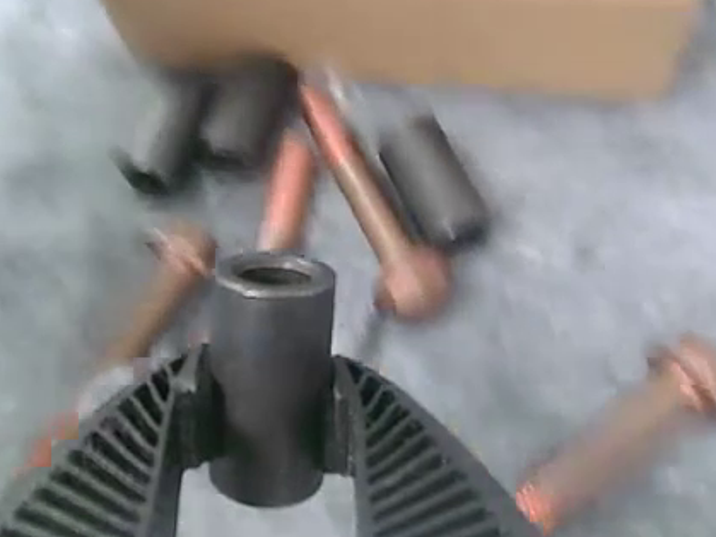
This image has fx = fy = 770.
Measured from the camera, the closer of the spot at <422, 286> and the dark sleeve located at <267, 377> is the dark sleeve located at <267, 377>.
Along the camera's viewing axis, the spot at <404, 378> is 18.5 centimeters out.
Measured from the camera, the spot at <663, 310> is 18.7 centimeters away.
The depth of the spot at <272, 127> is 21.6 centimeters.
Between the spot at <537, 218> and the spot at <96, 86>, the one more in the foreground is the spot at <537, 218>.
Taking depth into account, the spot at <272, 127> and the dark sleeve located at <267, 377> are 11.8 centimeters apart.
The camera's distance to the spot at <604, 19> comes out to 18.4 centimeters.
